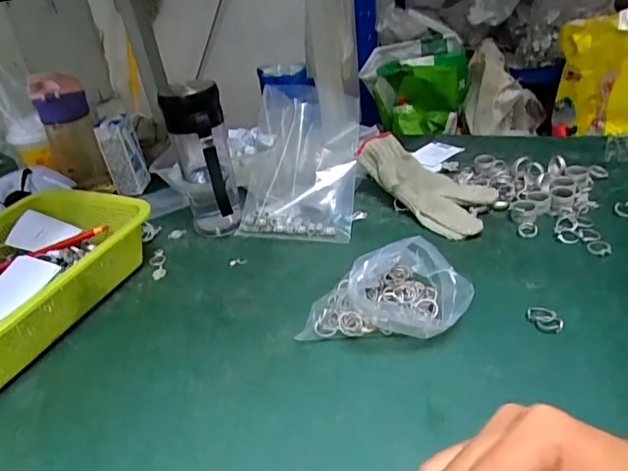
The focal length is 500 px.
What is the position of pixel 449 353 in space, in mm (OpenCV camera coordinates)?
(112, 98, 413)

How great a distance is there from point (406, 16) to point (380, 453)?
1.484m

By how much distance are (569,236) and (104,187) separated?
636 mm

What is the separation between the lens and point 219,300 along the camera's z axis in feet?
1.730

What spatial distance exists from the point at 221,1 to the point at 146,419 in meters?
2.145

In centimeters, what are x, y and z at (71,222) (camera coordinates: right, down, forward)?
(-29.9, -1.6, 61.5)

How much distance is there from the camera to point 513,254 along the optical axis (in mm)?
521

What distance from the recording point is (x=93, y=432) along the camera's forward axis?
0.407m

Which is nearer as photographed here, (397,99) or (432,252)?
(432,252)

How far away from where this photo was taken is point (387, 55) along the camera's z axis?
1586 millimetres

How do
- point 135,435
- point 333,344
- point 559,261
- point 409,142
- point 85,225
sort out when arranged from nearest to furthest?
point 135,435 → point 333,344 → point 559,261 → point 85,225 → point 409,142

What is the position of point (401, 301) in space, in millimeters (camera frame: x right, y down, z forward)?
(80, 60, 460)

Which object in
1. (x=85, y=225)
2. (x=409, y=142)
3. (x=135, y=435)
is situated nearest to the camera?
(x=135, y=435)

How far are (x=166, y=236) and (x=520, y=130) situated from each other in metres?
1.380

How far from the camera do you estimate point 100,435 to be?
40.3 centimetres

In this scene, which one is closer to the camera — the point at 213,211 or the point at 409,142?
the point at 213,211

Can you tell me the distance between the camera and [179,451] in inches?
14.98

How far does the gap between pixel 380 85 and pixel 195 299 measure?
4.125 ft

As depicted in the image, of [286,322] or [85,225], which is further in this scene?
[85,225]

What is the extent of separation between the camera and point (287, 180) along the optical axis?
662 mm

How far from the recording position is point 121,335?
498mm

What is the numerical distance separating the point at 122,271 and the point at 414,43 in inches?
54.42

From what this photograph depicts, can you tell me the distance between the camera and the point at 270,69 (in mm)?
2229
